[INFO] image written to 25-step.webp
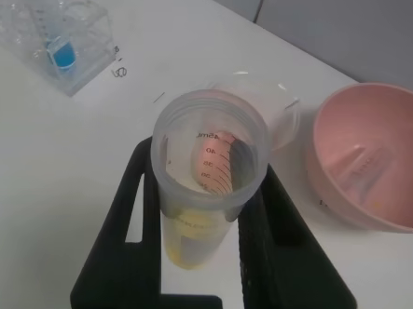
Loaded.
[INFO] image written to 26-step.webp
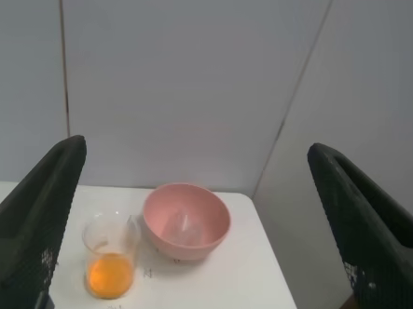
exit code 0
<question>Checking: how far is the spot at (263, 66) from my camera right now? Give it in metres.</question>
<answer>Around 0.530 metres</answer>
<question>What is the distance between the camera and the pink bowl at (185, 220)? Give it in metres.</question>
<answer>Around 0.567 metres</answer>
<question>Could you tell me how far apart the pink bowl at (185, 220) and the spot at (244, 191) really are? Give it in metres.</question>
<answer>Around 0.181 metres</answer>
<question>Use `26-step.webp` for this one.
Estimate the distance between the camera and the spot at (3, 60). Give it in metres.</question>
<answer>Around 0.443 metres</answer>
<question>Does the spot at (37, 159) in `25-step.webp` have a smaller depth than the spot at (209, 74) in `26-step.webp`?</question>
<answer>Yes</answer>
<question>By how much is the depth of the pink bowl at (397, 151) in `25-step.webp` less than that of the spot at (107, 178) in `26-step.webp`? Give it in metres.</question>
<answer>0.258 metres</answer>
